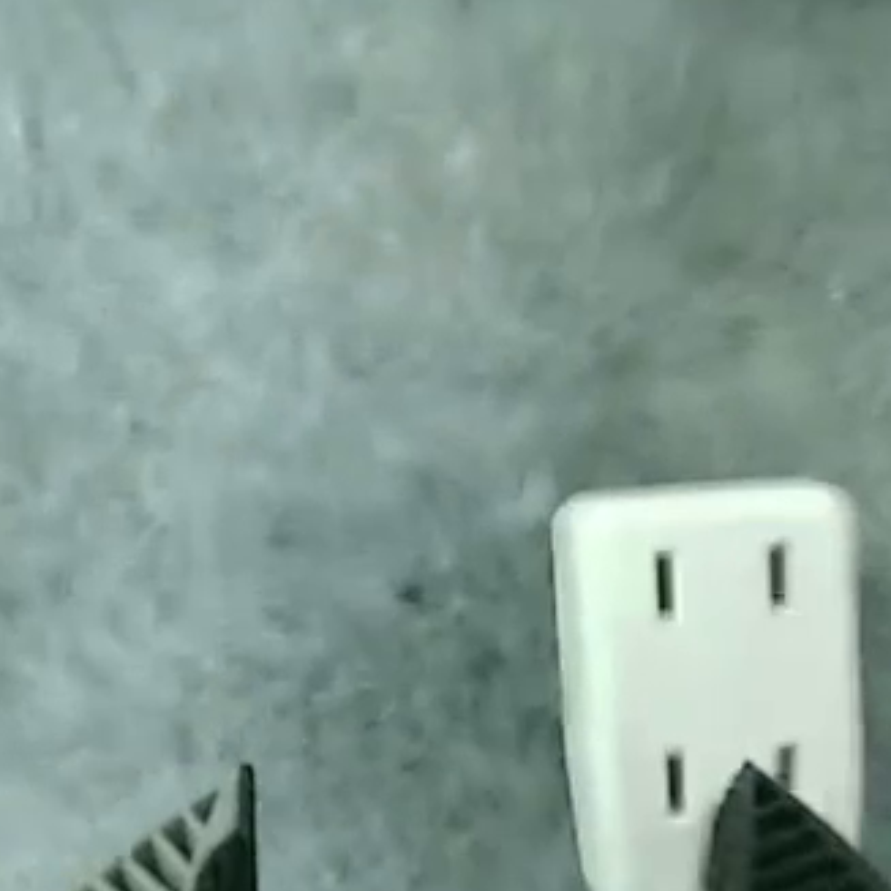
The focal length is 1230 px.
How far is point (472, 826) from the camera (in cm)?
15.3
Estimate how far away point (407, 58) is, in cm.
15.4
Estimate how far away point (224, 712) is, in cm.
15.2
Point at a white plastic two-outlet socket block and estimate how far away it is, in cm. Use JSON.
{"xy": [704, 595], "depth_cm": 13.0}
